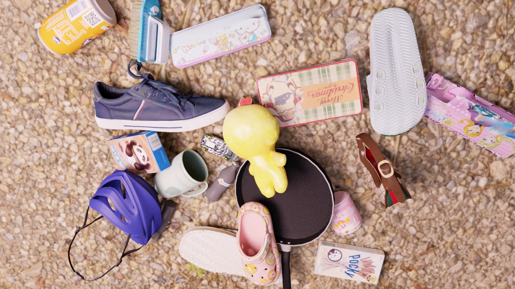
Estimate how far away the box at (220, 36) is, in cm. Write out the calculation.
Edges: (170, 53), (268, 20)
True size across the line of sight ≈ 20.9 cm
Size in the image = √((268 - 170)² + (53 - 20)²) = 103 px
Focal length ≈ 370 px
Distance from the camera = focal length · true size / size in the image = 370 · 20.9 / 103 = 75.1 cm
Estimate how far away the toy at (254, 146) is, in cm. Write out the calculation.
Edges: (229, 111), (286, 189)
True size across the line of sight ≈ 19.3 cm
Size in the image = √((286 - 229)² + (189 - 111)²) = 97 px
Distance from the camera = focal length · true size / size in the image = 370 · 19.3 / 97 = 73.6 cm
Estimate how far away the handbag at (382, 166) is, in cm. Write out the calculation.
Edges: (359, 134), (402, 202)
True size across the line of sight ≈ 15.9 cm
Size in the image = √((402 - 359)² + (202 - 134)²) = 80 px
Distance from the camera = focal length · true size / size in the image = 370 · 15.9 / 80 = 73.5 cm
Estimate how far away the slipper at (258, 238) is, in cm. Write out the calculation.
Edges: (246, 202), (267, 285)
True size across the line of sight ≈ 18.7 cm
Size in the image = √((267 - 246)² + (285 - 202)²) = 86 px
Distance from the camera = focal length · true size / size in the image = 370 · 18.7 / 86 = 80.5 cm
